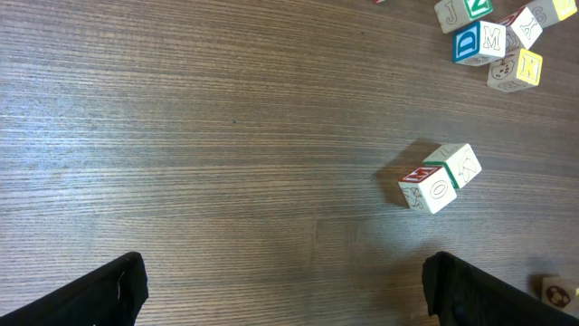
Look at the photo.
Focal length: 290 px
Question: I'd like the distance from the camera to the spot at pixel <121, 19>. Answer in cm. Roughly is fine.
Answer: 21 cm

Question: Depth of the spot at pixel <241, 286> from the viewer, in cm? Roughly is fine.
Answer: 23 cm

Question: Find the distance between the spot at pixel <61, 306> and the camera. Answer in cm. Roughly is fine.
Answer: 6 cm

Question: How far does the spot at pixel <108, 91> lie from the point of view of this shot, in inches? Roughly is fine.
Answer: 8 in

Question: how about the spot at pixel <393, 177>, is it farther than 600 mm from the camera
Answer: No

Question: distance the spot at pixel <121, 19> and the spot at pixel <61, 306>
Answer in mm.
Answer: 210 mm

